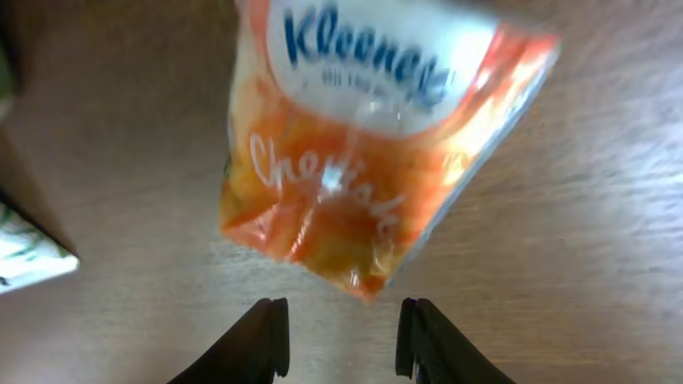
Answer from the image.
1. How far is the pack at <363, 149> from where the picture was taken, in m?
0.072
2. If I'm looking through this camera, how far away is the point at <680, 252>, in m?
0.090
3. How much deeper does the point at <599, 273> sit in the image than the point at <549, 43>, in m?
0.029
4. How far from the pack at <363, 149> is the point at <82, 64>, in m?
0.099
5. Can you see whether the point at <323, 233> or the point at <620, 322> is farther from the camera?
point at <620, 322>
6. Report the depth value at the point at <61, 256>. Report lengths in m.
0.171
